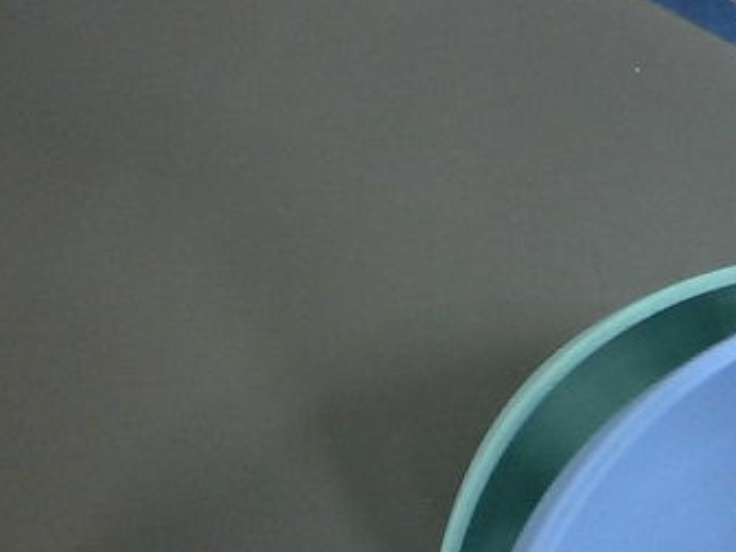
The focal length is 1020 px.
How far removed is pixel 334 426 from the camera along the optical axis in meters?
0.263

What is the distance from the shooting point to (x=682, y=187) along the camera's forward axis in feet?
0.870

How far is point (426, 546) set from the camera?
0.268 m

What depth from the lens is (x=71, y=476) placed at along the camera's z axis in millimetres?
261

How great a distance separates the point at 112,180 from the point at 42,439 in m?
0.067

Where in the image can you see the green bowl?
(566, 410)

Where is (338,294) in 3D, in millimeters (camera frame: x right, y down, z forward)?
(-7, 5, 261)

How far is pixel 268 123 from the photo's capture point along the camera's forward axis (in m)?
0.257

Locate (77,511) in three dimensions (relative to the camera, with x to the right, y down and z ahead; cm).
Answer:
(-7.3, 5.9, 26.2)

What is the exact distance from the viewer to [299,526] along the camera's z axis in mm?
266

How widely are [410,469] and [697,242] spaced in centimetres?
9.6

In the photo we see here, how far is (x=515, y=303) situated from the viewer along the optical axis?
0.865 feet

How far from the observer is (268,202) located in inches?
10.16

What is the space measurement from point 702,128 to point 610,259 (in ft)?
0.140
